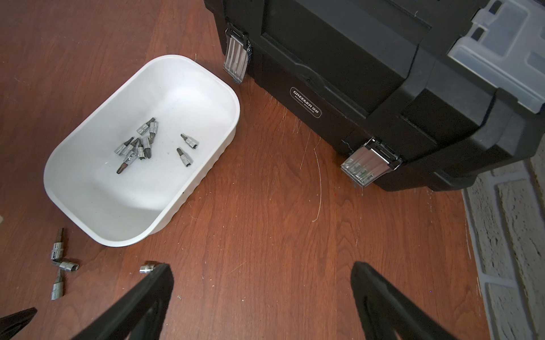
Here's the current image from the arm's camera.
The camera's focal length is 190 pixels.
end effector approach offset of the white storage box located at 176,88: 29.9 centimeters.
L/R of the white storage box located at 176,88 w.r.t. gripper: Left.
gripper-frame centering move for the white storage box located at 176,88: Left 15.7 centimeters, up 5.3 centimeters.
